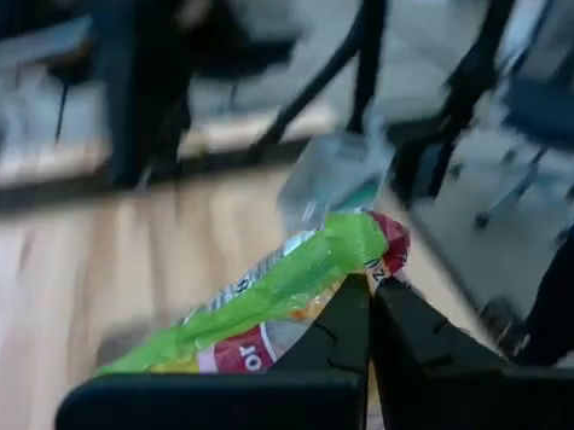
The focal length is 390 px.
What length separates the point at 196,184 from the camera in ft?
2.360

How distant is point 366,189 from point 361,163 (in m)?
0.049

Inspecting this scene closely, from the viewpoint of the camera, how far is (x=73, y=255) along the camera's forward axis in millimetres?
607

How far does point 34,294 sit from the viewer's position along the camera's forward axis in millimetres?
560

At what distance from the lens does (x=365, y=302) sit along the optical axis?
8.3cm

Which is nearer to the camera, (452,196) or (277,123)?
(277,123)

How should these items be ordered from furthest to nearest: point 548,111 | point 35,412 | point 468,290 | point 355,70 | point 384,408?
point 548,111 → point 355,70 → point 468,290 → point 35,412 → point 384,408

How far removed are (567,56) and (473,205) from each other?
2.568 ft

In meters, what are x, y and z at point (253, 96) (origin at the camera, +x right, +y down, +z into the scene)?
(-0.203, -0.737, 2.468)

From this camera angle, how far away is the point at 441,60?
10.119 feet

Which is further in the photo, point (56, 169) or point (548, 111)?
point (548, 111)

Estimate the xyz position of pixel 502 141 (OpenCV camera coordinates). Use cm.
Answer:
(124.4, -42.4, 214.3)

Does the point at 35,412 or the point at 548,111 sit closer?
the point at 35,412

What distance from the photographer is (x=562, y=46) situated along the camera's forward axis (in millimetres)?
1611

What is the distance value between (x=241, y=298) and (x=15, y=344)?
0.509 metres

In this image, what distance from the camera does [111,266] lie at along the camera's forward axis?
1.938 feet

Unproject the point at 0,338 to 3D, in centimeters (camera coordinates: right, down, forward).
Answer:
(-35.0, 15.2, 51.4)

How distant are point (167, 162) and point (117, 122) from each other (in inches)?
22.82

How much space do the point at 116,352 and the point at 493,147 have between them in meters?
2.190

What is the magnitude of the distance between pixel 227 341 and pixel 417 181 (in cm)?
82.2

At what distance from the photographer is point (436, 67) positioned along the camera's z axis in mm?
3013

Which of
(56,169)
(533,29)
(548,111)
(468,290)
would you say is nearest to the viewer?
(468,290)

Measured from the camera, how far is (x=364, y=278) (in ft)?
0.326
